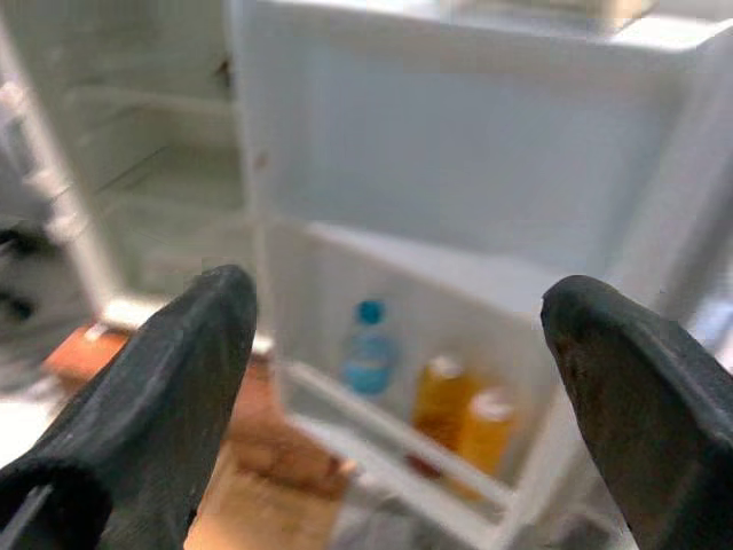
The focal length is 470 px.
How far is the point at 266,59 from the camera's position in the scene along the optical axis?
398mm

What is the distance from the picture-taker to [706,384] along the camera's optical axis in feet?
0.20

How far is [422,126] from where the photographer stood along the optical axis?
384 millimetres

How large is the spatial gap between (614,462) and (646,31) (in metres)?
0.25

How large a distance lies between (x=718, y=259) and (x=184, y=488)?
1.014 ft

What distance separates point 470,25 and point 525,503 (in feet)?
1.42

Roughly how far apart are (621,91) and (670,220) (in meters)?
0.08

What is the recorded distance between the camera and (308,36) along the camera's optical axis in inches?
15.15

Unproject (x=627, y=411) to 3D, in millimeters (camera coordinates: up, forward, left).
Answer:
(-22, 72, -41)

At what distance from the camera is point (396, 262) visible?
1.359 feet

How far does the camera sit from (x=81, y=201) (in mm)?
764

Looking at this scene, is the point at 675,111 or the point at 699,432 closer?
the point at 699,432

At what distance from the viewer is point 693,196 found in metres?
0.26

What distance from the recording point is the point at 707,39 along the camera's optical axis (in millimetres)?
227

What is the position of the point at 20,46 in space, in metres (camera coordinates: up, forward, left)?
(0.301, 0.627, 0.464)

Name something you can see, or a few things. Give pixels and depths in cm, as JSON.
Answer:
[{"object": "blue-capped bottle", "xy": [369, 350], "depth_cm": 54.2}]

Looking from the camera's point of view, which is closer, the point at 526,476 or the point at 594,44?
the point at 594,44

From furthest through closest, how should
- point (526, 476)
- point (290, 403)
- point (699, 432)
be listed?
1. point (290, 403)
2. point (526, 476)
3. point (699, 432)
